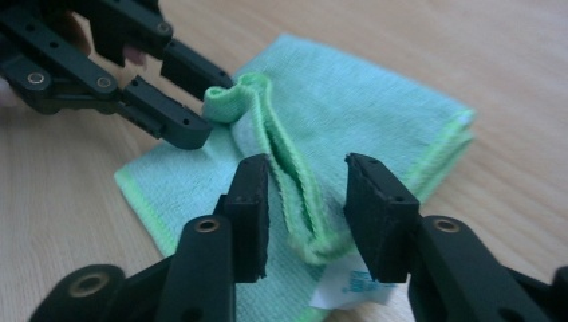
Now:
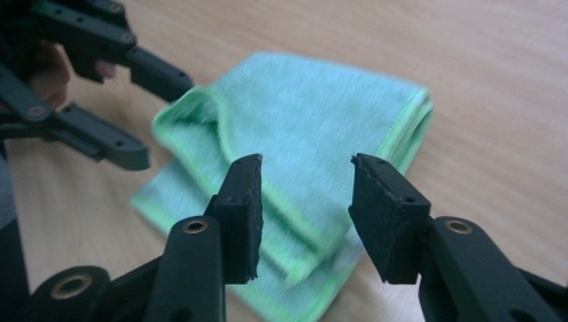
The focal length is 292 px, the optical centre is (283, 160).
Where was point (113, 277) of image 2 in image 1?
hidden
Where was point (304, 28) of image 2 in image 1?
[319, 15]
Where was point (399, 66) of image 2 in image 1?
[422, 69]
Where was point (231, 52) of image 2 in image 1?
[236, 34]
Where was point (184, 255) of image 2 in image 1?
on the gripper
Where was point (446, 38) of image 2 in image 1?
[477, 42]
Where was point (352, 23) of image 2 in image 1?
[373, 14]
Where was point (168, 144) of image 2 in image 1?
moved
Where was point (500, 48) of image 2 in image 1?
[537, 60]
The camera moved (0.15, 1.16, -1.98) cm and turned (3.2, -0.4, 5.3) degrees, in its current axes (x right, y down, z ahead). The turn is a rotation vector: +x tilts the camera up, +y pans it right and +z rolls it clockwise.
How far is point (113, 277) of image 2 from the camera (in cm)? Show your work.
In image 1: hidden, so can't triangulate
Depth by eye ≈ 14.8 cm
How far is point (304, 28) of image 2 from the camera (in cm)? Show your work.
In image 1: (319, 15)
Lens distortion: small
Corrected for the turn = (319, 15) rotated by (-3.2, 0.4, -5.3) degrees = (308, 32)
Disparity in x = 308 - 304 = 4 px, too small to triangulate
Depth by eye ≈ 26.6 cm
